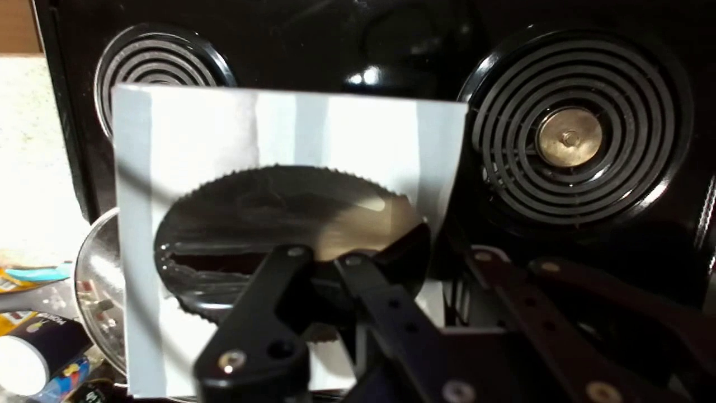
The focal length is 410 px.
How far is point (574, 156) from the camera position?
1.387 ft

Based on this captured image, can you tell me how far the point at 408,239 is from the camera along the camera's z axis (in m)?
0.144

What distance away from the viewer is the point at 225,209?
14.8 centimetres

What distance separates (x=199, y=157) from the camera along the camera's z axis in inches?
5.61

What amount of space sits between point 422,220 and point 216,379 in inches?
3.77

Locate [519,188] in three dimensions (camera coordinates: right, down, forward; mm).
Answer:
(174, -15, 447)

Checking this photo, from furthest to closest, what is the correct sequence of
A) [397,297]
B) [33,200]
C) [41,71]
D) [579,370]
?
[33,200] → [41,71] → [397,297] → [579,370]

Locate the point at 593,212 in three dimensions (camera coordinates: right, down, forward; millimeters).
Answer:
(253, 11, 445)

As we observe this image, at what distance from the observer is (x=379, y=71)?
0.436 meters

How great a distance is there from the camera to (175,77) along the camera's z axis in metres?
0.461

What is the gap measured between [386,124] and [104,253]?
472 mm

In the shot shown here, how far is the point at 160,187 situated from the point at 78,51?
45.3 cm

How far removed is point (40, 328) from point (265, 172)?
1.895 ft

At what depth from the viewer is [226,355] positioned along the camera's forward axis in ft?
0.285

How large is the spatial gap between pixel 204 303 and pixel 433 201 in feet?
0.295

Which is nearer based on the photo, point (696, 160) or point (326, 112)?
point (326, 112)

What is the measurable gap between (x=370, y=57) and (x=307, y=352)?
391 millimetres

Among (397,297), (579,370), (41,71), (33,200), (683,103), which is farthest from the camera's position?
(33,200)

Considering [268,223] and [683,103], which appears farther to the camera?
[683,103]

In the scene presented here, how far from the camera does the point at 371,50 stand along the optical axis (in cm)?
43.0

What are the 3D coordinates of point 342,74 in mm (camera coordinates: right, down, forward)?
(-20, -138, 442)

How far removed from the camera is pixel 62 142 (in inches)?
22.53

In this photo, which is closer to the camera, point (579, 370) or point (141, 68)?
point (579, 370)
